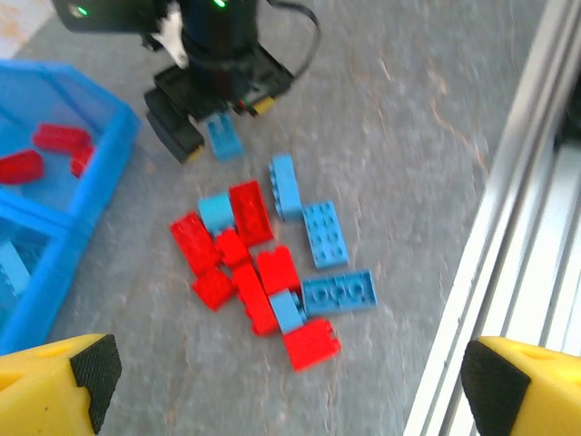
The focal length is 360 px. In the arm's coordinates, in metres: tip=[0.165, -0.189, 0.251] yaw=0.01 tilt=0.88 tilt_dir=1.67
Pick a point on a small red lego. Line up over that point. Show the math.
Small red lego: at (311, 344)
Where the gripper would land: (324, 372)
Gap right in the picture ≈ -0.009 m
Gap up in the picture ≈ 0.020 m
Picture right, in the arm's axes = (cos(yaw), sin(yaw)) = (cos(0.01), sin(0.01)) = (1.000, 0.010)
Picture up, in the arm's axes = (-sin(yaw), cos(yaw)) = (-0.010, 1.000)
Move = gap right × picture right + gap up × picture up = -0.009 × (1.000, 0.010) + 0.020 × (-0.010, 1.000) = (-0.009, 0.020) m
Goal = tip + move = (0.165, -0.189) + (-0.009, 0.020) = (0.156, -0.169) m
Distance to move = √((-0.009)² + 0.020²) = 0.022 m
Already lined up (within 0.02 m)? 0.022 ≥ 0.02, so no
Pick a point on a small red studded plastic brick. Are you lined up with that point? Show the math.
Small red studded plastic brick: at (214, 288)
Where the gripper would land: (324, 372)
Gap right in the picture ≈ -0.100 m
Gap up in the picture ≈ 0.073 m
Picture right, in the arm's axes = (cos(yaw), sin(yaw)) = (cos(0.01), sin(0.01)) = (1.000, 0.010)
Picture up, in the arm's axes = (-sin(yaw), cos(yaw)) = (-0.010, 1.000)
Move = gap right × picture right + gap up × picture up = -0.100 × (1.000, 0.010) + 0.073 × (-0.010, 1.000) = (-0.101, 0.072) m
Goal = tip + move = (0.165, -0.189) + (-0.101, 0.072) = (0.064, -0.117) m
Distance to move = √((-0.101)² + 0.072²) = 0.124 m
Lined up (within 0.02 m)? 0.124 ≥ 0.02, so no
